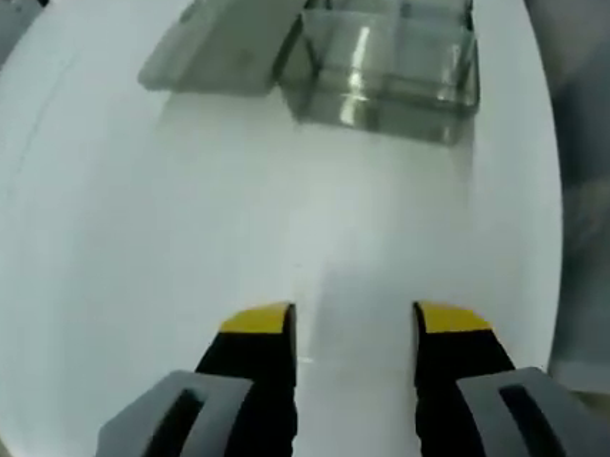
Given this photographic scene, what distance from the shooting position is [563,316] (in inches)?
5.54

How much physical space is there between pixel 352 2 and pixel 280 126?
0.137 m

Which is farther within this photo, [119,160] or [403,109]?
[119,160]

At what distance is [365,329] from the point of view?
162mm

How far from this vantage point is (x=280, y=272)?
0.178m

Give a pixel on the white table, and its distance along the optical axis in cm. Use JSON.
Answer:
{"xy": [165, 199], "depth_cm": 20.4}

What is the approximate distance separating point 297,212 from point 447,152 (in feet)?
0.336

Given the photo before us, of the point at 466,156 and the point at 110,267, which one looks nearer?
the point at 466,156

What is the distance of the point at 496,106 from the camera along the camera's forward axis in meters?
0.173

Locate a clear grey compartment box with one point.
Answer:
[386, 47]

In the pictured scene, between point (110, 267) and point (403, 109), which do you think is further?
point (110, 267)

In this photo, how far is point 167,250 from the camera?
0.195 metres

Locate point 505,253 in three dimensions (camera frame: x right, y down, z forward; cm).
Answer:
(11.8, 2.0, 15.4)

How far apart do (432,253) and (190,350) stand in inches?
6.37

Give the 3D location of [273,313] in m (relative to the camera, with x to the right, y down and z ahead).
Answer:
(-0.012, 0.031, 0.107)

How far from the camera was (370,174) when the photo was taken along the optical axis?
0.590 ft

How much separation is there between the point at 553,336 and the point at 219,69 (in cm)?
29.2

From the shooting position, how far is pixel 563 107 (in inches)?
6.82

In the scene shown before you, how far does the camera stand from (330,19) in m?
0.154
